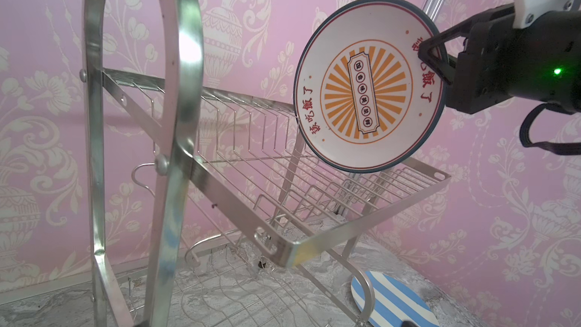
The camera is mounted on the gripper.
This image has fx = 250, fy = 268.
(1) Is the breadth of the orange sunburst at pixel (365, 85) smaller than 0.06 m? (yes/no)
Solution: no
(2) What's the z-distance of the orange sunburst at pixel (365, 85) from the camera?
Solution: about 0.341 m
